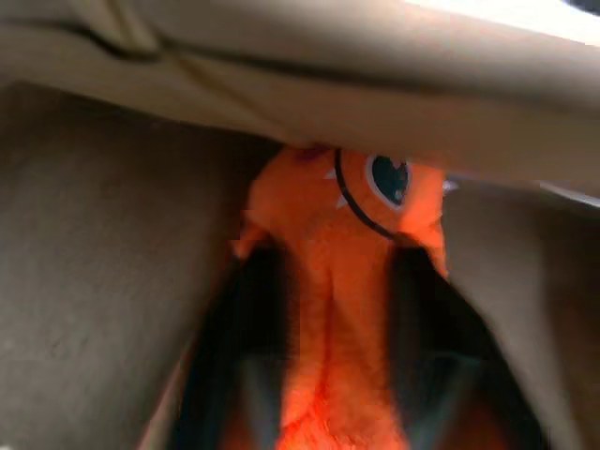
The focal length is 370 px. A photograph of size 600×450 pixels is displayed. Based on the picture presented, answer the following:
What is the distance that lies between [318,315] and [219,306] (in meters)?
0.025

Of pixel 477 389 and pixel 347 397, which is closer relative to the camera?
pixel 477 389

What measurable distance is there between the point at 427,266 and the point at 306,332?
3.1cm

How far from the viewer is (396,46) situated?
0.061m

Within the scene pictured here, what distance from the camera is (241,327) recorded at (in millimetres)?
67

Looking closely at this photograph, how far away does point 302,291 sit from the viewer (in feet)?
0.284

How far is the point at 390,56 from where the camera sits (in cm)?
6.3

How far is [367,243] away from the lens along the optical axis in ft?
0.283

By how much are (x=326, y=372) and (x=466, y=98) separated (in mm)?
66

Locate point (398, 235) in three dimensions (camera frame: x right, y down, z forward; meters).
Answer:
(0.025, 0.003, 0.087)

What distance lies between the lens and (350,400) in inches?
3.33

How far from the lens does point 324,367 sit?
0.087 m

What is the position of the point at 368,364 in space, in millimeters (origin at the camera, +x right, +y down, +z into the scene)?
(17, 31, 82)

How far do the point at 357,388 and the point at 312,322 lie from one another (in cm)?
1.8

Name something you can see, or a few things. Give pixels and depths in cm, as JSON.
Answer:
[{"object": "orange plush toy", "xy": [342, 280], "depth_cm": 8.5}]

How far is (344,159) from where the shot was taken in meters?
0.089

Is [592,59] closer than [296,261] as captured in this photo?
Yes
